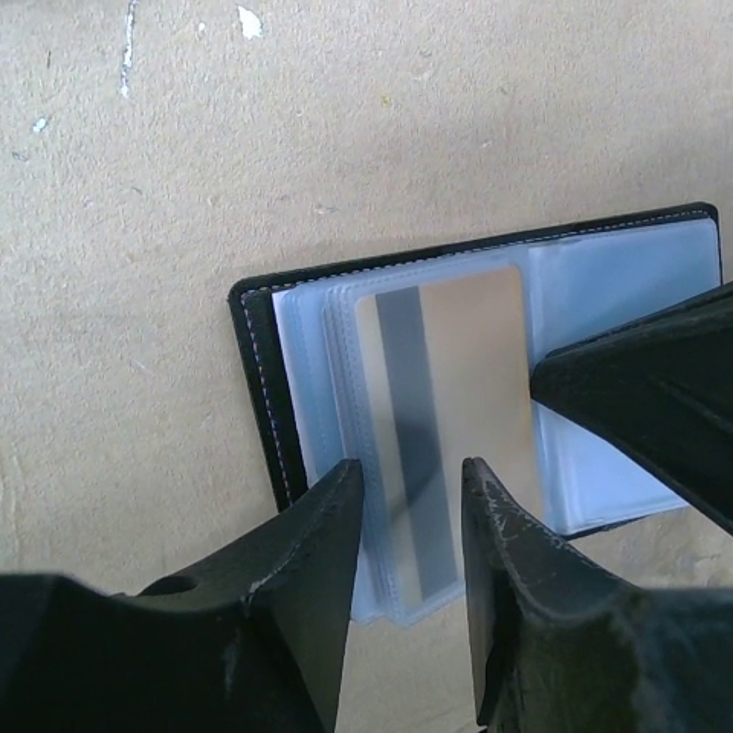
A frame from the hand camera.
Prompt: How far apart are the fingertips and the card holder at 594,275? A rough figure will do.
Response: About 8 cm from the card holder at 594,275.

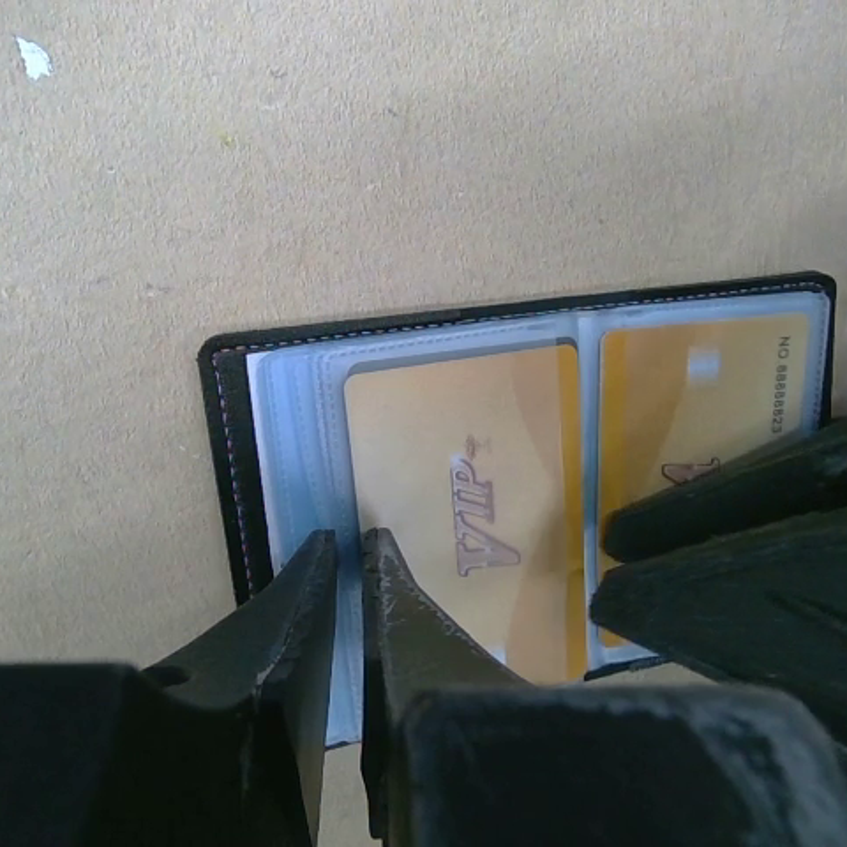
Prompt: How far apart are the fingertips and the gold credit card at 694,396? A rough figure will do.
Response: About 9 cm from the gold credit card at 694,396.

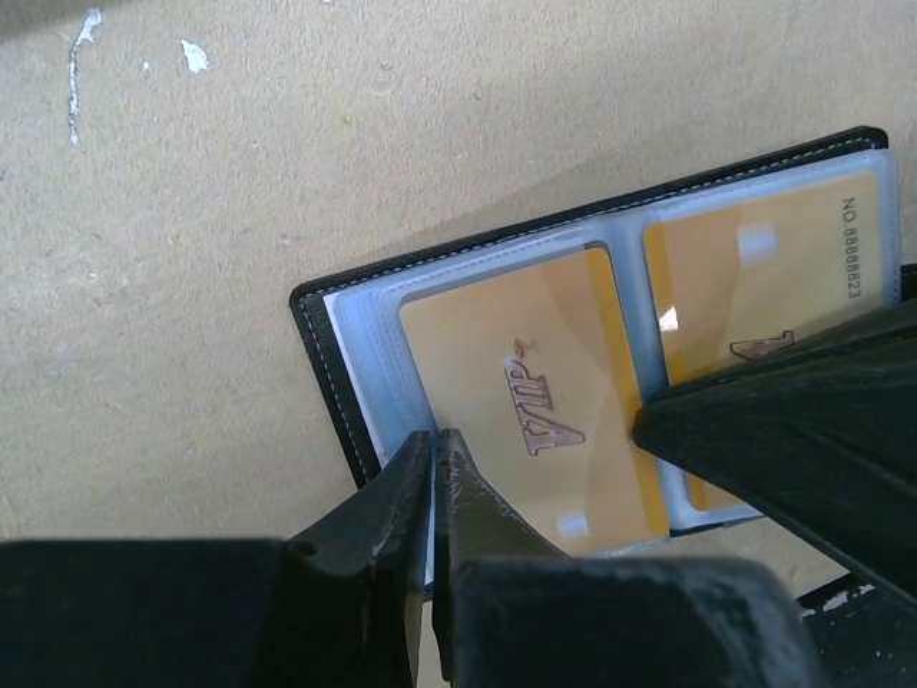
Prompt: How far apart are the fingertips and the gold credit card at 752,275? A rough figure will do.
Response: About 9 cm from the gold credit card at 752,275.

